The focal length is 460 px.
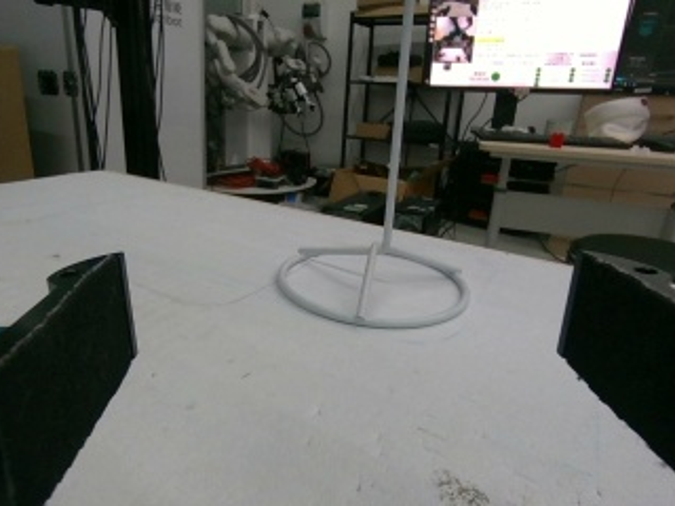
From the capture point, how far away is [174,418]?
18.8cm

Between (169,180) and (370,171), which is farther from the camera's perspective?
(370,171)

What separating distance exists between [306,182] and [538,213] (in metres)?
1.862

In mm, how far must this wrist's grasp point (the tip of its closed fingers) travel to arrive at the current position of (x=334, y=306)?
189

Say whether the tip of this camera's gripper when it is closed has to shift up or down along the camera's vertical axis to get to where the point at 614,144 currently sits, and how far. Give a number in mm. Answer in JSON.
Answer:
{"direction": "up", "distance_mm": 329}

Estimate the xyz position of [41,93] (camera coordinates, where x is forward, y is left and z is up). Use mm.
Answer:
(2044, 1407, 758)

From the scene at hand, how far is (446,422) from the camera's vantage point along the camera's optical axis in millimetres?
202

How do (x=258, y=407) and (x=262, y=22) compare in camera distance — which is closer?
(x=258, y=407)

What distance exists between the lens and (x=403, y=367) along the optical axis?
238mm

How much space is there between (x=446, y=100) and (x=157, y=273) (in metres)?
2.935

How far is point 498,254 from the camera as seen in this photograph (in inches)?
16.42

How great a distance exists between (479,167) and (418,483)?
2763 millimetres

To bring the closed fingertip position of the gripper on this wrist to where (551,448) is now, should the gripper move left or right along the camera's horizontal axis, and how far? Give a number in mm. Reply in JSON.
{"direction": "right", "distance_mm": 88}

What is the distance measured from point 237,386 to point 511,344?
0.517 feet

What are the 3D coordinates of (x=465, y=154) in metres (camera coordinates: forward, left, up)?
(2.759, -0.741, 0.575)

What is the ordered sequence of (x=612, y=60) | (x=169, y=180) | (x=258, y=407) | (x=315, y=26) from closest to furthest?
(x=258, y=407) < (x=612, y=60) < (x=169, y=180) < (x=315, y=26)

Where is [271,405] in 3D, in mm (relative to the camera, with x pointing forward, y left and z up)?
(202, 30, -68)

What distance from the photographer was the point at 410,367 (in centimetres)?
23.9

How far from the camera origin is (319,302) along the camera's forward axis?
303 millimetres

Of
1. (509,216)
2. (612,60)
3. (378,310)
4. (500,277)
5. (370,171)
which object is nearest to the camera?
(378,310)

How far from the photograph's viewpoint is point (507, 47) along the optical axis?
157.7cm

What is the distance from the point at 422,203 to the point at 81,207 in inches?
64.33

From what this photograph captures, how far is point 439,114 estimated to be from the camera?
3162 millimetres

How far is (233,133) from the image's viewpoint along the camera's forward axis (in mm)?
3194

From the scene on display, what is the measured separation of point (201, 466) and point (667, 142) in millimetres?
1700

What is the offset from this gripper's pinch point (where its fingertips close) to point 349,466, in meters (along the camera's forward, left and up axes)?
(0.060, -0.005, -0.072)
